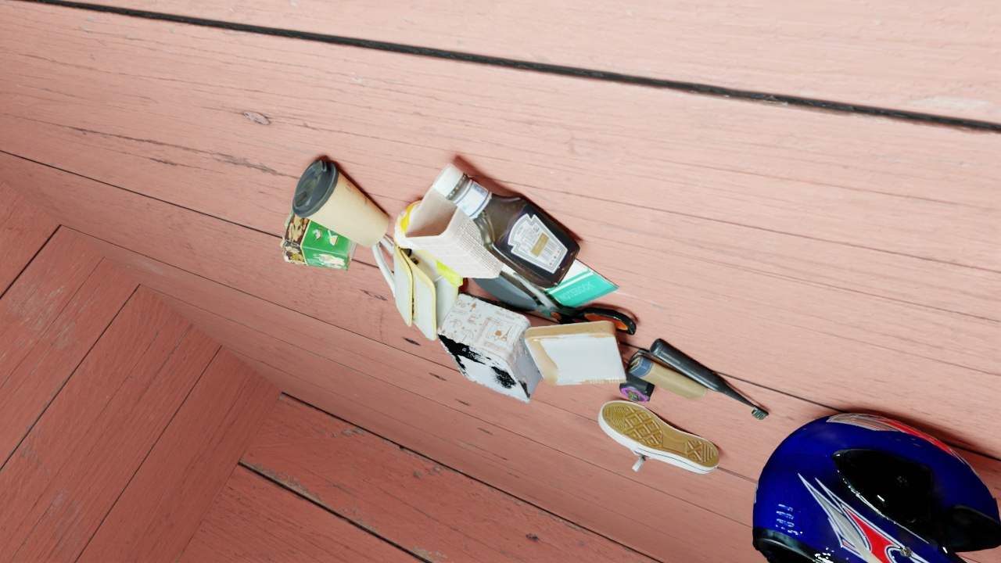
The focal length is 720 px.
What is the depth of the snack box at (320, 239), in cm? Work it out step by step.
Opposite edges: (284, 233), (349, 265)
True size across the line of sight ≈ 11.8 cm
Size in pixels = √((349 − 284)² + (265 − 233)²) = 72 px
Distance = focal length × true size / size in pixels = 720 × 11.8 / 72 = 118.0 cm
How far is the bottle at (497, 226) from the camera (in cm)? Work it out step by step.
Opposite edges: (437, 176), (569, 269)
True size across the line of sight ≈ 19.6 cm
Size in pixels = √((569 − 437)² + (269 − 176)²) = 161 px
Distance = focal length × true size / size in pixels = 720 × 19.6 / 161 = 87.7 cm
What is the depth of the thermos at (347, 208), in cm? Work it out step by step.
Opposite edges: (297, 183), (389, 225)
True size across the line of sight ≈ 15.0 cm
Size in pixels = √((389 − 297)² + (225 − 183)²) = 101 px
Distance = focal length × true size / size in pixels = 720 × 15.0 / 101 = 106.9 cm
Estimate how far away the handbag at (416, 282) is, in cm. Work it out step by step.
Opposite edges: (371, 249), (454, 301)
True size across the line of sight ≈ 16.4 cm
Size in pixels = √((454 − 371)² + (301 − 249)²) = 98 px
Distance = focal length × true size / size in pixels = 720 × 16.4 / 98 = 120.5 cm
